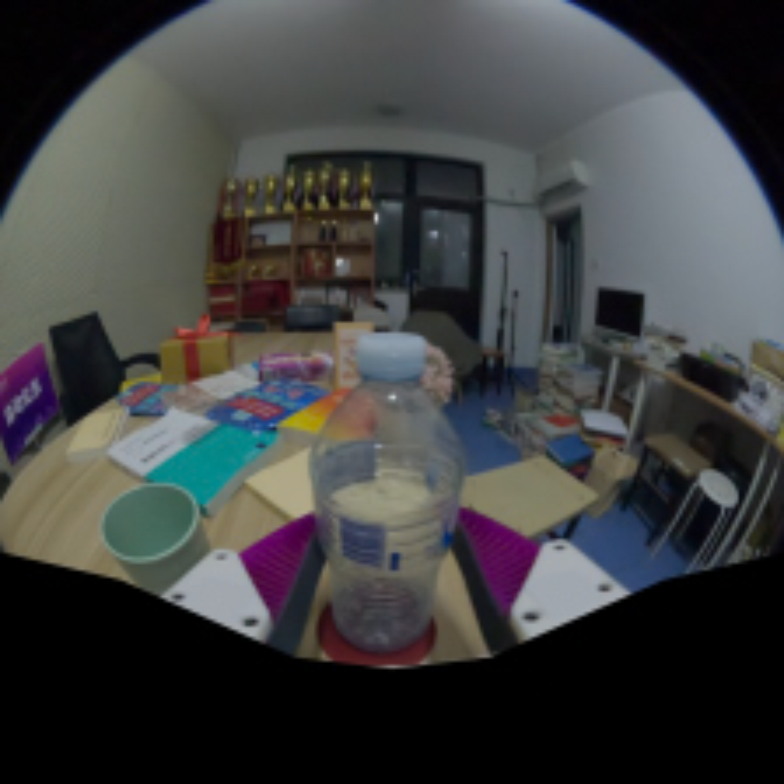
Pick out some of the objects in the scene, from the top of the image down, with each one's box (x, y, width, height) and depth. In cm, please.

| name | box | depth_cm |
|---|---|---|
| white air conditioner | [536, 161, 52, 39] | 199.0 |
| gold trophy | [220, 178, 22, 42] | 255.0 |
| black computer monitor | [595, 287, 49, 53] | 194.7 |
| black office chair | [284, 304, 59, 28] | 225.8 |
| gold gift box | [161, 336, 73, 49] | 71.3 |
| teal book | [147, 427, 129, 87] | 35.2 |

